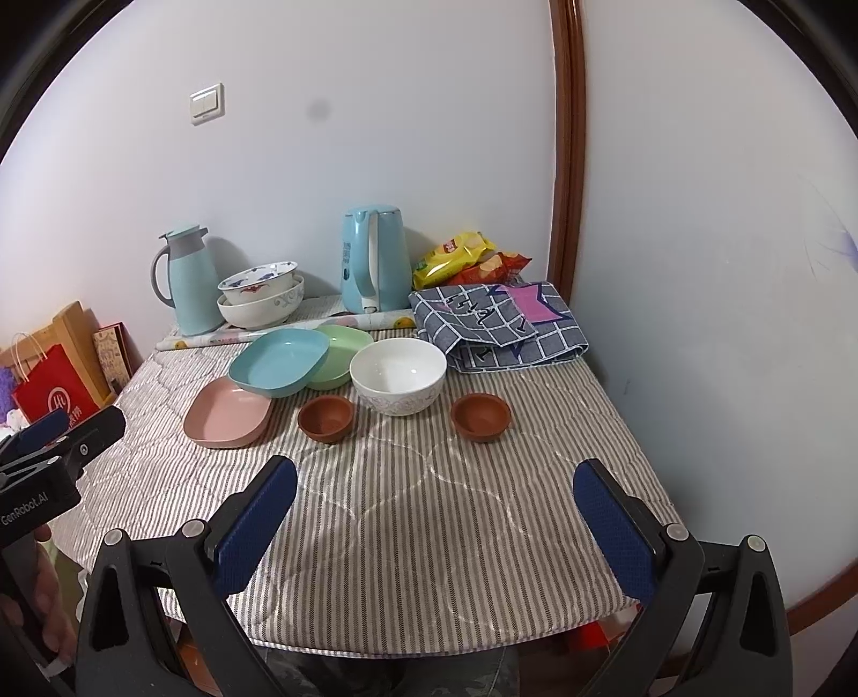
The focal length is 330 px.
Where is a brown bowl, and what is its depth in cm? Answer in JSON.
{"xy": [481, 417], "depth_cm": 40.2}
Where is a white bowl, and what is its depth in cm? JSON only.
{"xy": [397, 376], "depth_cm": 45.3}
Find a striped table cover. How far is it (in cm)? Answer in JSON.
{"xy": [418, 540], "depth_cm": 28.3}
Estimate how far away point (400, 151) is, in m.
0.58
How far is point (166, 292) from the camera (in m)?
0.65
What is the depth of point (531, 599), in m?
0.23
